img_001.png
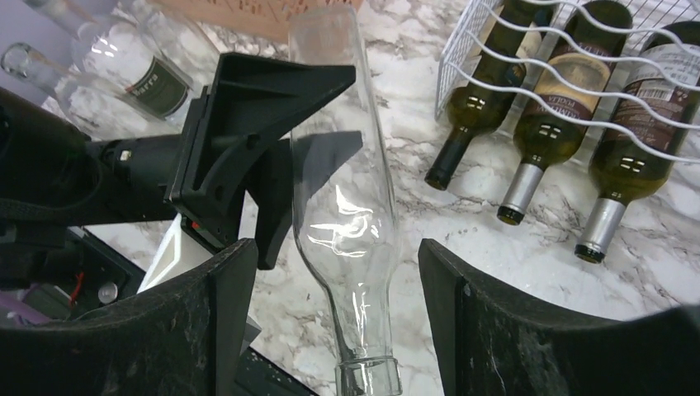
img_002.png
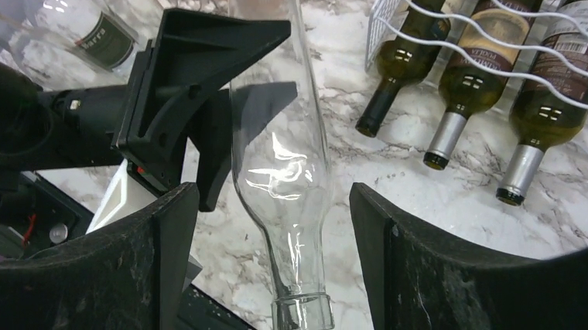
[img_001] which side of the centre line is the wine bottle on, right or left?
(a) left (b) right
b

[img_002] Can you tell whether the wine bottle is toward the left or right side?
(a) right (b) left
a

